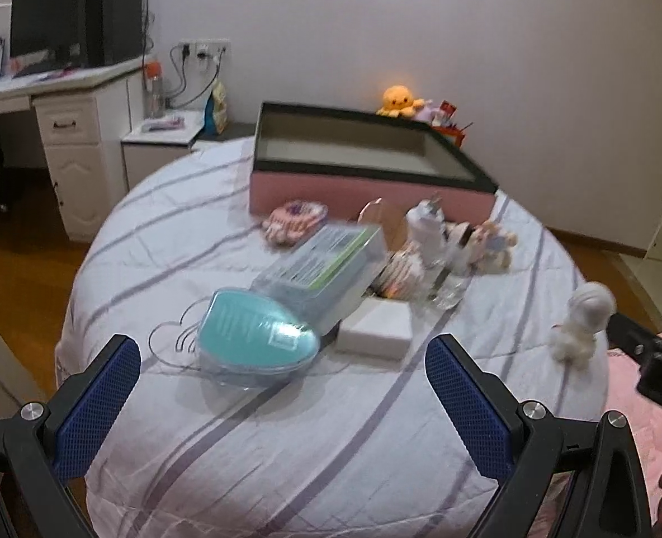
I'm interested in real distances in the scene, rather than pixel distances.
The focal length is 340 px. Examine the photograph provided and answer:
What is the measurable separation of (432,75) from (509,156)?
63.5 cm

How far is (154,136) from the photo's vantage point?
1.141 m

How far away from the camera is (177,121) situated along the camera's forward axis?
3.890 ft

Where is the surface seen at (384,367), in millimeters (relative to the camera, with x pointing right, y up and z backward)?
(37, -66, -225)

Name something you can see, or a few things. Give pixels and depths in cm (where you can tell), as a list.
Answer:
- pink storage box (367, 194)
- teal case (258, 331): 18.9 cm

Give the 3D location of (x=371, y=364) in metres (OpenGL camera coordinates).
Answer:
(0.028, -0.064, -0.224)

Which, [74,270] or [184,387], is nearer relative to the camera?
[184,387]

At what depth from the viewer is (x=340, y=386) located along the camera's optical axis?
20.7 cm

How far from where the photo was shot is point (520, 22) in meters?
1.163

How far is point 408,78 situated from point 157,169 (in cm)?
117.5

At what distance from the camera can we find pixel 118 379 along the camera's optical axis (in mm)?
85

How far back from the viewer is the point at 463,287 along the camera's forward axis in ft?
0.998

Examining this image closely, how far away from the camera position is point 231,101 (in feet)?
4.600

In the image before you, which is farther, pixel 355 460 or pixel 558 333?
pixel 558 333

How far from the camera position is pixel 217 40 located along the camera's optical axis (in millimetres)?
1208

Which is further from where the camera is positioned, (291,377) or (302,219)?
(302,219)

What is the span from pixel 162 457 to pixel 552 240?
49.3cm

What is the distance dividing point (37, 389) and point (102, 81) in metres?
1.026
